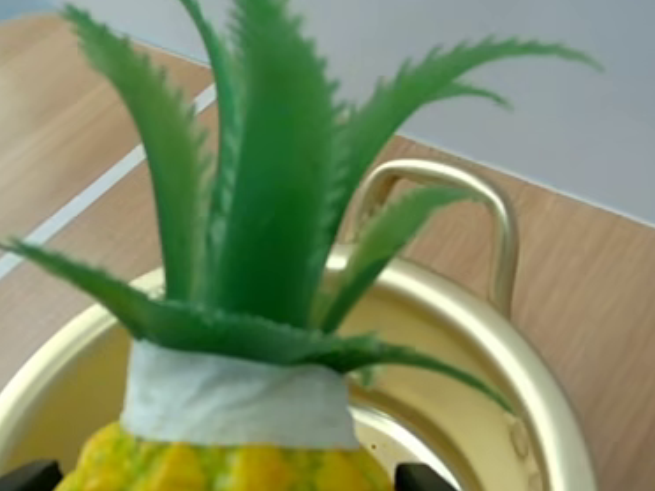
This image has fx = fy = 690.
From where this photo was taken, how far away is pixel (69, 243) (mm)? Approximately 342 millimetres.
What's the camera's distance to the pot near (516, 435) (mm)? The camera is 177 millimetres from the pot near (516, 435).
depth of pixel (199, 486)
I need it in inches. That's 3.3 inches.
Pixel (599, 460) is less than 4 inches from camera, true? nope
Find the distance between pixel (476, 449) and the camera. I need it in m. Looks like 0.211 metres.
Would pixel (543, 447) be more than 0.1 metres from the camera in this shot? yep
